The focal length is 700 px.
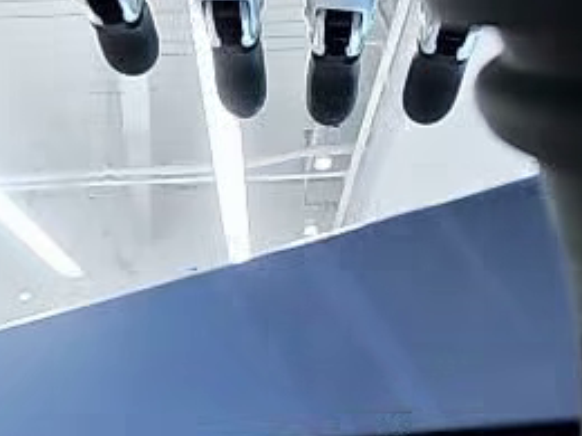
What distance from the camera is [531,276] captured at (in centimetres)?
13.2

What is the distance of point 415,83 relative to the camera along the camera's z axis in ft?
0.531

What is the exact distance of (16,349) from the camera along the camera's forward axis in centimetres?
18.0

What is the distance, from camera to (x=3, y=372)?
18.1 cm

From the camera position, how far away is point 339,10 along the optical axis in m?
0.162

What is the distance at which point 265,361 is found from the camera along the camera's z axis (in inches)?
5.93

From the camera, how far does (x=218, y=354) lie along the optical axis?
0.511ft

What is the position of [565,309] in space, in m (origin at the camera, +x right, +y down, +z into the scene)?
(0.051, 0.017, 0.129)

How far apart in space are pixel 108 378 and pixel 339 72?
9.3 cm

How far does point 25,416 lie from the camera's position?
175 millimetres

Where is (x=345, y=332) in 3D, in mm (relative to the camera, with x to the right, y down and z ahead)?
(11, 24, 144)

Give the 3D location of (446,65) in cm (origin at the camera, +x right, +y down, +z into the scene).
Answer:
(3.3, -3.2, 15.4)

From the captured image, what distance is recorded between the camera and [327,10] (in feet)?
0.535
